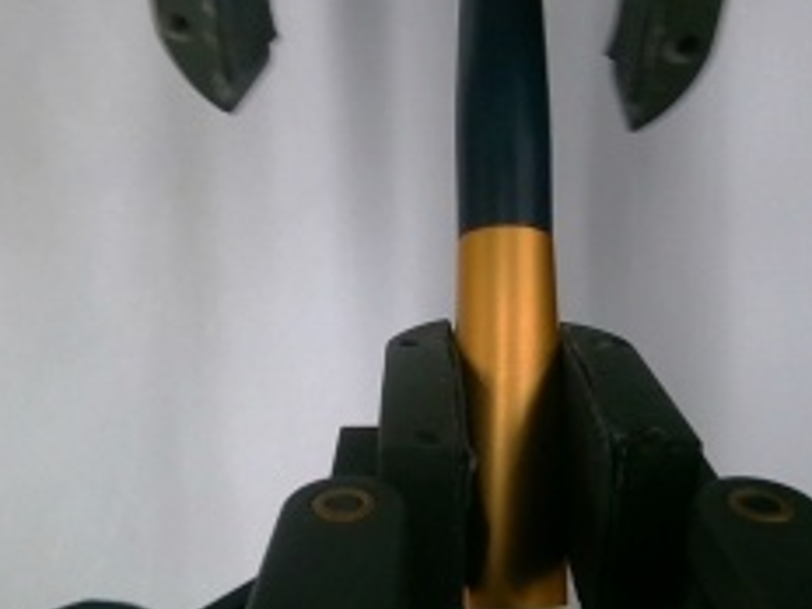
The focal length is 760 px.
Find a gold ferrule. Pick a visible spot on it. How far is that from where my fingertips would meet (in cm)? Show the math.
Where the fingertips would meet: pixel (494, 395), depth: about 11.2 cm
Gold ferrule: pixel (505, 264), depth: about 9.7 cm
Ahead = object depth - fingertip depth = 9.7 - 11.2 = -1.5 cm
Right of the fingertips: about 0.0 cm
Down from the fingertips: about -1.7 cm
Total distance = sqrt(ahead^2 + right^2 + down^2) = sqrt((-1.5)^2 + 0.0^2 + (-1.7)^2) = 2.3 cm
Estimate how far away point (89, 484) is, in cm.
19.5
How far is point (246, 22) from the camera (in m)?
0.12
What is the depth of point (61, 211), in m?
0.19
